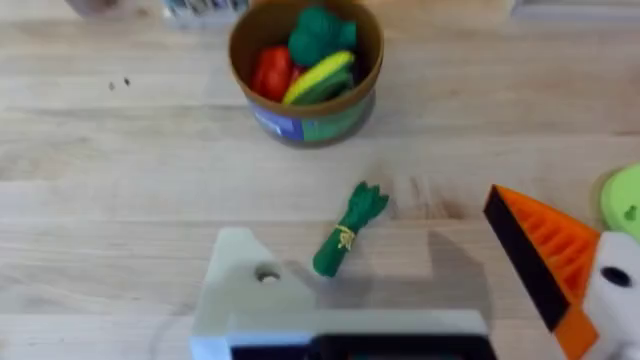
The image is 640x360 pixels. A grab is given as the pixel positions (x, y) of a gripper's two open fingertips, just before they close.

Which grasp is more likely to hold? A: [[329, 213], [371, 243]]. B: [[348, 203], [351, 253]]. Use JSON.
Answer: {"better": "A", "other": "finger_hits_object"}

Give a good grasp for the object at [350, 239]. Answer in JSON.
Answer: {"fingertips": [[328, 219], [367, 243]]}

